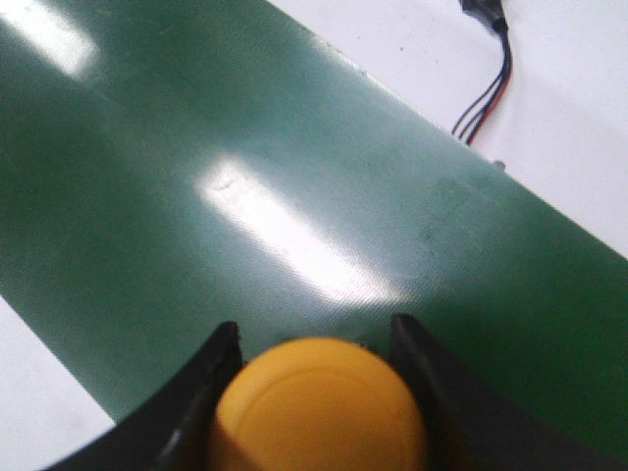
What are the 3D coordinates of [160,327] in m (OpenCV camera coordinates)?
(-0.051, 0.035, 0.166)

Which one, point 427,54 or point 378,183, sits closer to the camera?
point 378,183

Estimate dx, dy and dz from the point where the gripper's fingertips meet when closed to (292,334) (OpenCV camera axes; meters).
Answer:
(-0.009, 0.004, 0.043)

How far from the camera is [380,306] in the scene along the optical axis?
0.157 meters

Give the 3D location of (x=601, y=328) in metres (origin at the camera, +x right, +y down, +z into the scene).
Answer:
(0.087, 0.031, 0.146)

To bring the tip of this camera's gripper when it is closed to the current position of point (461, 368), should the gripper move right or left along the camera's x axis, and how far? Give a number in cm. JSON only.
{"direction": "right", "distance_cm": 2.5}

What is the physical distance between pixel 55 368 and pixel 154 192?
0.127 meters

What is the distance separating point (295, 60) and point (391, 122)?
43 mm

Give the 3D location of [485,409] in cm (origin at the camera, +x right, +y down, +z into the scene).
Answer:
(2.7, 2.9, 7.6)

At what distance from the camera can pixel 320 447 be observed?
0.273 feet

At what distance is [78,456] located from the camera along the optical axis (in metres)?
0.067

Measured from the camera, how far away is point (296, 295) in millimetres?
161

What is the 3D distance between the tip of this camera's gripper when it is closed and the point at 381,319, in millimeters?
44

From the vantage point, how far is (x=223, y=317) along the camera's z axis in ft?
0.536

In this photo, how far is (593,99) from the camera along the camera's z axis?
0.774 feet

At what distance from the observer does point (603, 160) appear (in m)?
0.229

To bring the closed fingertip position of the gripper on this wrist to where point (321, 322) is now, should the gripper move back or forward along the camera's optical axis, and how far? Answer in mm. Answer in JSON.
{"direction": "forward", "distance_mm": 42}

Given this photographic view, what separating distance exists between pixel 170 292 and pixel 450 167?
105mm

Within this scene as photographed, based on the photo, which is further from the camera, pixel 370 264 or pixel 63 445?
pixel 63 445

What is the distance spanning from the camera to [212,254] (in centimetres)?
16.8

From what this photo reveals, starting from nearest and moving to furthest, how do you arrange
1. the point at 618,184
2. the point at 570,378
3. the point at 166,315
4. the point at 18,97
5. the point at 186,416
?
the point at 186,416
the point at 570,378
the point at 166,315
the point at 18,97
the point at 618,184

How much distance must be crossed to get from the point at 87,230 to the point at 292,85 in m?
0.091

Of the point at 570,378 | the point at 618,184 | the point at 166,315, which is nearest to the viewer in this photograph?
the point at 570,378

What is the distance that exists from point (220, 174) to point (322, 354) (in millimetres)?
98

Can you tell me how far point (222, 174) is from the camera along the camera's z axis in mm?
174

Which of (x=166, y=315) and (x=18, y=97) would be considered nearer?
(x=166, y=315)
